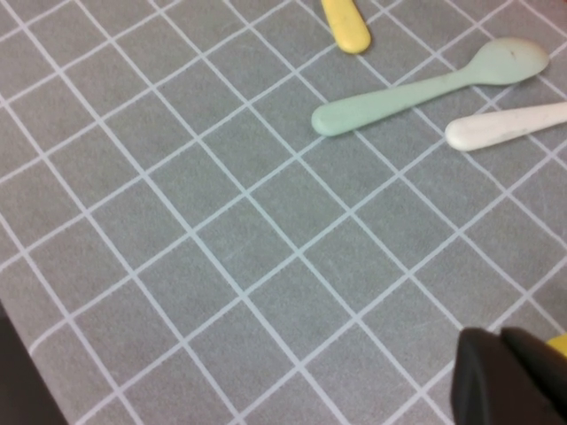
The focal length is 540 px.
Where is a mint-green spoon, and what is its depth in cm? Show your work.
Pixel: (507, 61)
Edges: (312, 117), (543, 50)
Apparent size = √((543 − 312)² + (117 − 50)²) = 241 px
True size ≈ 15.7 cm
Depth = focal length × true size / apparent size = 540 × 15.7 / 241 = 35.2 cm
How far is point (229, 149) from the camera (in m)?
0.329
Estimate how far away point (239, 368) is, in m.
0.279
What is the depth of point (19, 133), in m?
0.334
